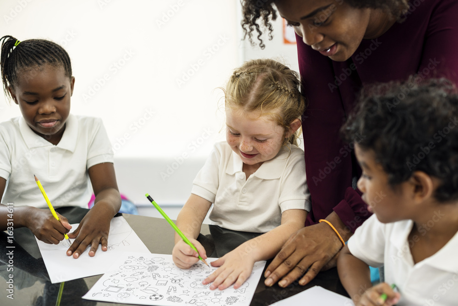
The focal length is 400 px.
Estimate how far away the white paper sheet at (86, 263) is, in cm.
102.9
